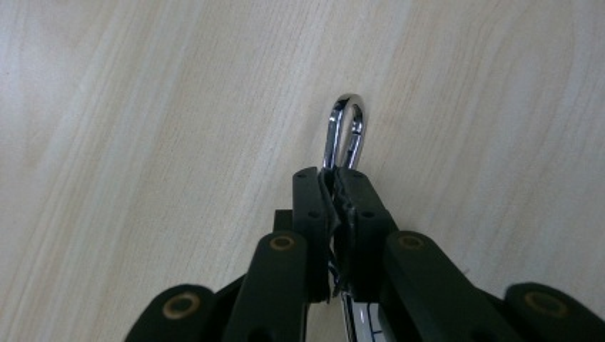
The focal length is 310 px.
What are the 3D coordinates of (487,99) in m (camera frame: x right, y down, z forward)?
(0.066, -0.026, 0.110)

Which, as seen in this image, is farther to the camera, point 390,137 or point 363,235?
point 390,137

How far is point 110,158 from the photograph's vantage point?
0.130 metres

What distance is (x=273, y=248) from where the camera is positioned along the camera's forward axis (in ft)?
0.222

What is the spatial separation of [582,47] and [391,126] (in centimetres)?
6.9

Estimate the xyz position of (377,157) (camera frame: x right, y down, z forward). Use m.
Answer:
(0.028, -0.005, 0.115)

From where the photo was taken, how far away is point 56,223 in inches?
5.25

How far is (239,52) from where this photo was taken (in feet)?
0.404

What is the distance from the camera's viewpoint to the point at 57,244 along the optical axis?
0.133 m

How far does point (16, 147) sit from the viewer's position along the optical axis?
136mm

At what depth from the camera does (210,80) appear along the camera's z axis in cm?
12.5

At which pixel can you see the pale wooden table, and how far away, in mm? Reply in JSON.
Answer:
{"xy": [143, 107], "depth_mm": 129}

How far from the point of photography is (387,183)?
0.115 metres

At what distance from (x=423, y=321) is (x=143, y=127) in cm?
12.4

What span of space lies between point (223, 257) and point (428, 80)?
10.4cm

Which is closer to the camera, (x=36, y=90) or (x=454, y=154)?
(x=454, y=154)

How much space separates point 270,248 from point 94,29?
13.0 cm

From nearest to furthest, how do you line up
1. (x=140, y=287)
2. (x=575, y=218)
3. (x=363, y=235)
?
1. (x=363, y=235)
2. (x=575, y=218)
3. (x=140, y=287)
